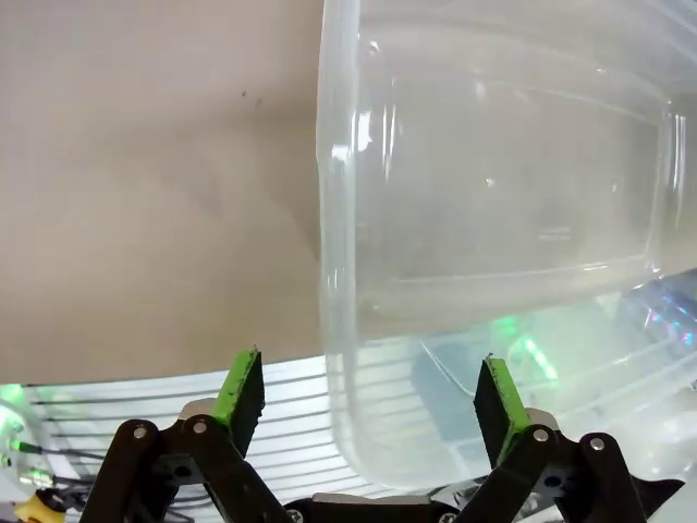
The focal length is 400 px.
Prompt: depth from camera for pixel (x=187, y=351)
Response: Around 0.226 metres.

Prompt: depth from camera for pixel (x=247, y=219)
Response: Around 0.201 metres.

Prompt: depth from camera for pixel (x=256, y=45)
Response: Around 0.164 metres.

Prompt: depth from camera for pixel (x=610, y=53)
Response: Around 0.200 metres.

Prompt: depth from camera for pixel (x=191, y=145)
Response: Around 0.178 metres.

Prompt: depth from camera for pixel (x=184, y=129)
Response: Around 0.174 metres.

